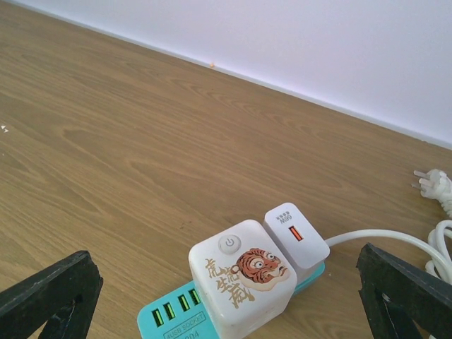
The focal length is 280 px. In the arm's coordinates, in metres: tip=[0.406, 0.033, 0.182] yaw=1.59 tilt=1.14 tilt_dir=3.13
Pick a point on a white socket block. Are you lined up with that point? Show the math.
White socket block: pixel (244, 278)
Spot straight below the gripper: (219, 316)
Offset right in the image ≈ 0.014 m
Offset up in the image ≈ 0.021 m
Image right, in the arm's axes = (cos(yaw), sin(yaw)) = (cos(1.59), sin(1.59)) = (-0.019, 1.000)
Image up, in the arm's axes = (-sin(yaw), cos(yaw)) = (-1.000, -0.019)
Move = offset right × image right + offset up × image up = 0.014 × (-0.019, 1.000) + 0.021 × (-1.000, -0.019) = (-0.021, 0.014) m
Target = tip + move = (0.406, 0.033) + (-0.021, 0.014) = (0.385, 0.047) m
Distance to move = √((-0.021)² + 0.014²) = 0.025 m
Lined up (within 0.02 m)? 0.025 ≥ 0.02, so no
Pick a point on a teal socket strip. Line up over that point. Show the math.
Teal socket strip: pixel (178, 316)
Spot straight below the gripper: (219, 316)
Offset right in the image ≈ -0.030 m
Offset up in the image ≈ 0.012 m
Image right, in the arm's axes = (cos(yaw), sin(yaw)) = (cos(1.59), sin(1.59)) = (-0.019, 1.000)
Image up, in the arm's axes = (-sin(yaw), cos(yaw)) = (-1.000, -0.019)
Move = offset right × image right + offset up × image up = -0.030 × (-0.019, 1.000) + 0.012 × (-1.000, -0.019) = (-0.011, -0.030) m
Target = tip + move = (0.406, 0.033) + (-0.011, -0.030) = (0.395, 0.003) m
Distance to move = √((-0.011)² + (-0.030)²) = 0.032 m
Lined up before the move (within 0.02 m)? 0.032 ≥ 0.02, so no
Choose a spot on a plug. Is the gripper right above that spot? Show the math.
Plug: pixel (305, 248)
Spot straight below the gripper: (219, 316)
Offset right in the image ≈ 0.061 m
Offset up in the image ≈ 0.045 m
Image right, in the arm's axes = (cos(yaw), sin(yaw)) = (cos(1.59), sin(1.59)) = (-0.019, 1.000)
Image up, in the arm's axes = (-sin(yaw), cos(yaw)) = (-1.000, -0.019)
Move = offset right × image right + offset up × image up = 0.061 × (-0.019, 1.000) + 0.045 × (-1.000, -0.019) = (-0.046, 0.060) m
Target = tip + move = (0.406, 0.033) + (-0.046, 0.060) = (0.360, 0.093) m
Distance to move = √((-0.046)² + 0.060²) = 0.076 m
Lined up (within 0.02 m)? 0.076 ≥ 0.02, so no
